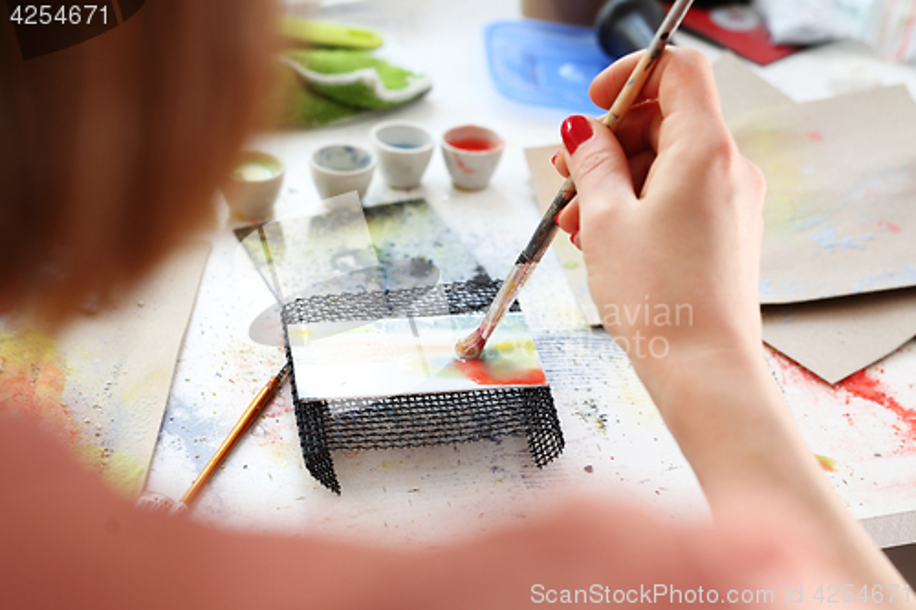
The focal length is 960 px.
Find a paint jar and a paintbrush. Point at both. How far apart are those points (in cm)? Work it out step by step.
Paint jar: at (253, 185), depth ≈ 52.7 cm
Paintbrush: at (220, 453), depth ≈ 41.9 cm
Offset across the image ≈ 13.1 cm
Depth offset = 52.7 - 41.9 = 10.8 cm
Distance = √(offset across the image² + depth offset²) = √(13.1² + 10.8²) = 17.0 cm
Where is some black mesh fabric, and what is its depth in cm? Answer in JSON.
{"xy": [416, 407], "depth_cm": 42.9}
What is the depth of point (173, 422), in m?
0.433
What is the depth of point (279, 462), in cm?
42.4
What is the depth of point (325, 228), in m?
0.550
